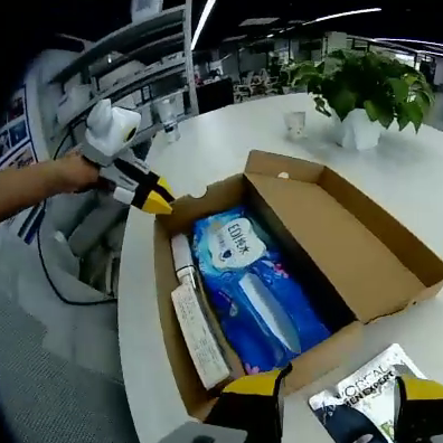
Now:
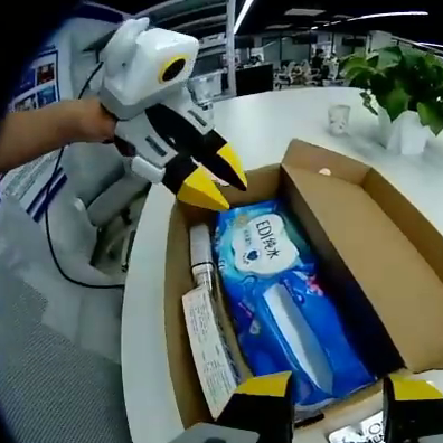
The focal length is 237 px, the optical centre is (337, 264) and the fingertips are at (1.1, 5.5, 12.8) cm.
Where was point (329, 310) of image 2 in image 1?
[294, 288]
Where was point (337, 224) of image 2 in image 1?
[294, 217]
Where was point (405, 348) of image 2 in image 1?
[357, 307]
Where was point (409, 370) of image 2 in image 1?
[361, 322]
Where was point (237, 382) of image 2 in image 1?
[223, 355]
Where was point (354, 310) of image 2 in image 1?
[314, 285]
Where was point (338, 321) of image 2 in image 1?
[302, 295]
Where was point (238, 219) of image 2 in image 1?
[212, 226]
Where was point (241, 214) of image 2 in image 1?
[214, 221]
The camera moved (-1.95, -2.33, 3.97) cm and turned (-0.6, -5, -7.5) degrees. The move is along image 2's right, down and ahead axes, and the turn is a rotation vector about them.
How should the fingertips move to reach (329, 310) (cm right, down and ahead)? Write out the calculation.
Match in image 1: (294, 288)
Lens distortion: small
Corrected for the turn = (294, 288) rotated by (0.6, 5, 7.5) degrees = (313, 281)
Shift in y = 281 − 310 = -29 px
Pixels from centre = 281 − 264 = 17 px
Depth = (focal length × move down − pixels from centre × move ahead) ÷ shift = (237 × (-2.33) − 17 × 3.97) ÷ (-29) = (-552.21 − 67.49) ÷ (-29) = -619.7 ÷ (-29) = 21.4 cm
Right of the camera = (x − centre x) × depth ÷ focal length = (329 − 337) × 21.4 ÷ 237 = -0.7 cm
Down from the camera = (y − centre y) × depth ÷ focal length = (310 − 264) × 21.4 ÷ 237 = 4.2 cm
Offset = (right, down, depth) − fingertips = (-0.7, 4.2, 21.4) − (1.1, 5.5, 12.8) = (-1.8, -1.3, 8.6) cm
Would the fingertips close on that exact spot? no
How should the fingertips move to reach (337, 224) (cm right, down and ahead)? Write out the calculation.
Match in image 1: (294, 217)
Lens distortion: too large to triangulate
Estimated depth ≈ 24.1 cm
Right of the camera = (x − centre x) × depth ÷ focal length = (337 − 337) × 24.1 ÷ 237 = 0.0 cm
Down from the camera = (y − centre y) × depth ÷ focal length = (224 − 264) × 24.1 ÷ 237 = -4.1 cm
Offset = (right, down, depth) − fingertips = (0.0, -4.1, 24.1) − (1.1, 5.5, 12.8) = (-1.1, -9.6, 11.3) cm
Would the fingertips close on that exact spot? no
